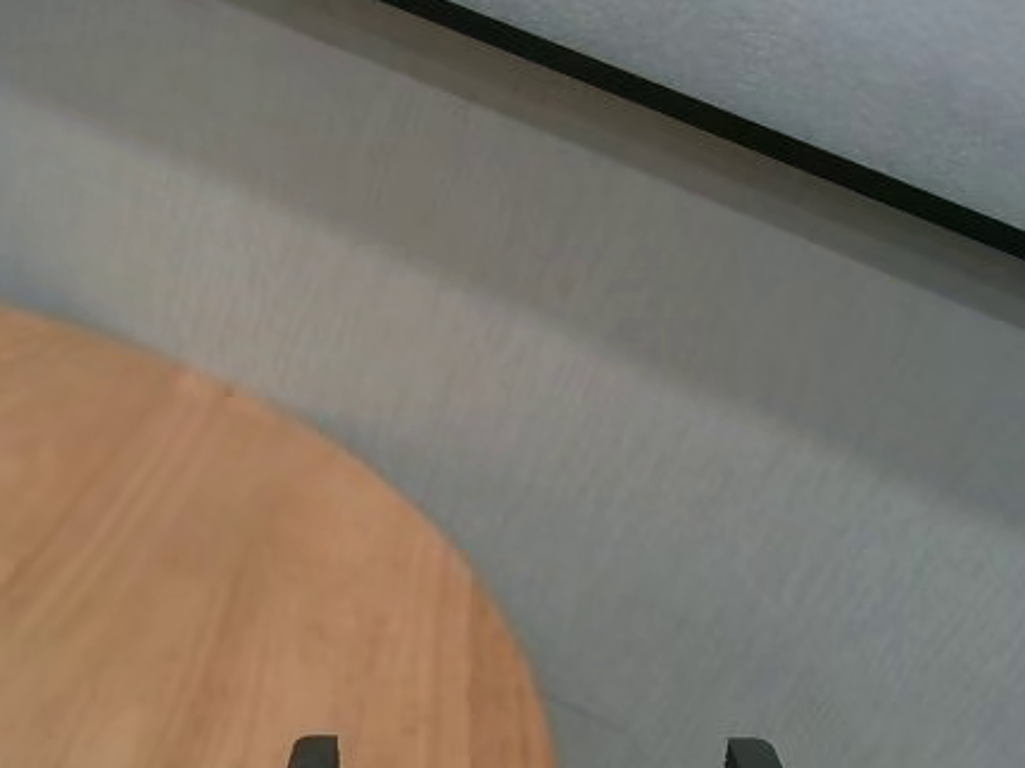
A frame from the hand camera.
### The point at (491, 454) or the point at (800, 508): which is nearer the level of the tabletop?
The point at (491, 454).

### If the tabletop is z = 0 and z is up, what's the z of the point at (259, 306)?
56 millimetres.

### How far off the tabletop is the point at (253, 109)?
162 millimetres.

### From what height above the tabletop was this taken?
251 millimetres.

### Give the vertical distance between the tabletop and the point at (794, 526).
63 millimetres.

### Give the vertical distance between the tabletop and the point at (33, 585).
0 millimetres.

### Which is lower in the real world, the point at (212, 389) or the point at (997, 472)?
The point at (212, 389).

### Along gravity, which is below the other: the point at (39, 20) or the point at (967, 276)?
The point at (39, 20).

